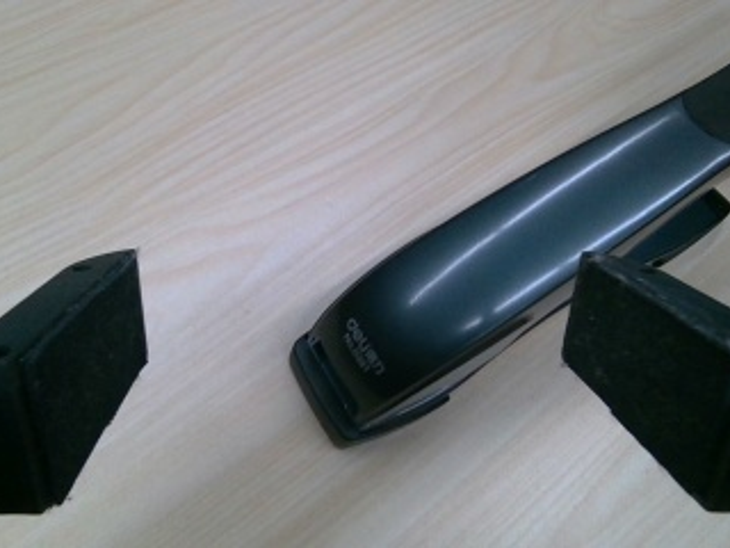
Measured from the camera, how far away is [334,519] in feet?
0.603

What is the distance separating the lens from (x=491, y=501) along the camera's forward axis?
0.641 feet

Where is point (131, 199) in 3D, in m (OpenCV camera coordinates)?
(-0.114, -0.036, 0.233)

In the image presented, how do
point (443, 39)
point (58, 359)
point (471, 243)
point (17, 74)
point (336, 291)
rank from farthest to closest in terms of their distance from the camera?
1. point (443, 39)
2. point (17, 74)
3. point (336, 291)
4. point (471, 243)
5. point (58, 359)

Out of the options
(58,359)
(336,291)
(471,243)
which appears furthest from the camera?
(336,291)

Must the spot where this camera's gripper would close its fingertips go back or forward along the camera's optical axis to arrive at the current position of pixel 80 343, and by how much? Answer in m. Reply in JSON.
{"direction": "back", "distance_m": 0.038}

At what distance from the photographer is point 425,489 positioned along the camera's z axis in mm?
193

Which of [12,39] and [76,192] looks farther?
[12,39]

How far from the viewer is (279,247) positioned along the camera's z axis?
0.761ft

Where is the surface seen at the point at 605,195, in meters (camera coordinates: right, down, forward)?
(0.075, -0.025, 0.162)

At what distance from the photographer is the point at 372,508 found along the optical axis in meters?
0.188

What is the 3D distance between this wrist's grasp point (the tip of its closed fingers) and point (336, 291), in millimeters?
115

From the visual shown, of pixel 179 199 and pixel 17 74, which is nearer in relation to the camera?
pixel 179 199

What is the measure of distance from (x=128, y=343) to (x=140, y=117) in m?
0.206

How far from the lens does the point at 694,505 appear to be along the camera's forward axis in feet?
0.678

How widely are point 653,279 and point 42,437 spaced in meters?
0.098

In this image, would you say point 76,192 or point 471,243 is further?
point 76,192

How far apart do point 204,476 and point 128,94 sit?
204 mm

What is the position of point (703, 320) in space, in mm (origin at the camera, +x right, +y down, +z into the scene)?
(48, 7, 74)

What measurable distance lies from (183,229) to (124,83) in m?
0.104

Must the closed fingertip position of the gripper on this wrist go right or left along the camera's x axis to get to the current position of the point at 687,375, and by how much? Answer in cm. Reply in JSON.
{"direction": "right", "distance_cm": 4.5}

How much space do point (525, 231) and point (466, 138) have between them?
133 mm

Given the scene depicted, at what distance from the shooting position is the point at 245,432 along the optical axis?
0.632ft

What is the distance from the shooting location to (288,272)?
22.7 centimetres

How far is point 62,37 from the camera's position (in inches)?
10.81

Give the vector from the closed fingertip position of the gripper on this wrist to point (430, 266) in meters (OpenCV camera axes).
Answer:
(0.020, -0.005, 0.049)

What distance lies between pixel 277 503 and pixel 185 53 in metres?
0.247
